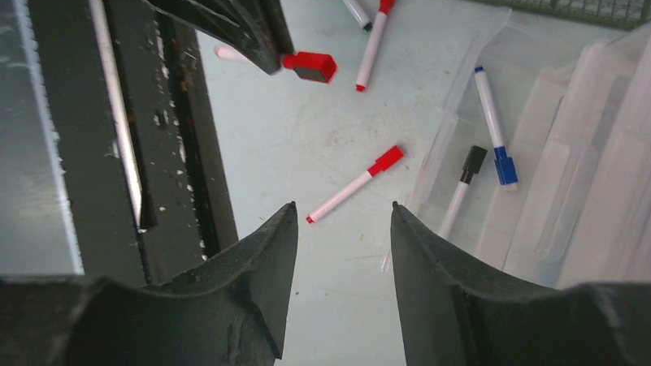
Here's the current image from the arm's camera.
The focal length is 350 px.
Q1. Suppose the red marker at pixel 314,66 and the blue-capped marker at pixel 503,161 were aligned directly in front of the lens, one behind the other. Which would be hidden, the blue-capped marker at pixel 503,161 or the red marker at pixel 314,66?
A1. The blue-capped marker

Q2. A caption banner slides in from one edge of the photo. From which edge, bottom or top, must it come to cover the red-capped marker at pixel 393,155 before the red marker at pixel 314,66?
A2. Bottom

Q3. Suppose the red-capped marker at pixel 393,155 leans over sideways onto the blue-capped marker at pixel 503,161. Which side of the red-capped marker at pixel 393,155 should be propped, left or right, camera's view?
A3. Right

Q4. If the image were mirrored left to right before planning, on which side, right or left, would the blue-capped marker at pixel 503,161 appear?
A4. Left

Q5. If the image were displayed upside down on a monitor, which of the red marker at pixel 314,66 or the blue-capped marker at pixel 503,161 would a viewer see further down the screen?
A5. The red marker

